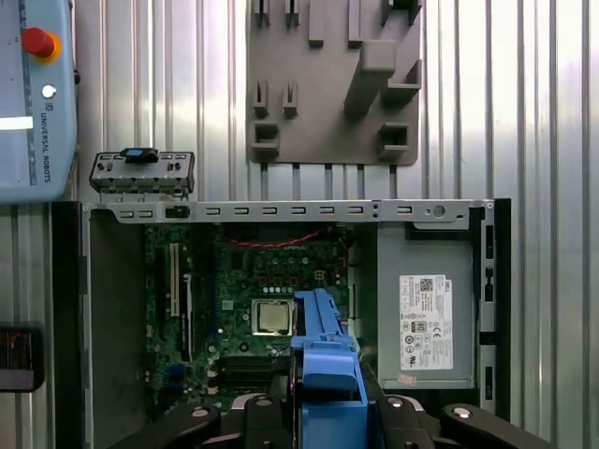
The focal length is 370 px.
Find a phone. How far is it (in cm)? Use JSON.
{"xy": [21, 341], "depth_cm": 45.0}
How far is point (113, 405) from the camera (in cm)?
35.1
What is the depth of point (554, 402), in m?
0.460
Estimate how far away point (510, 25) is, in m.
0.454
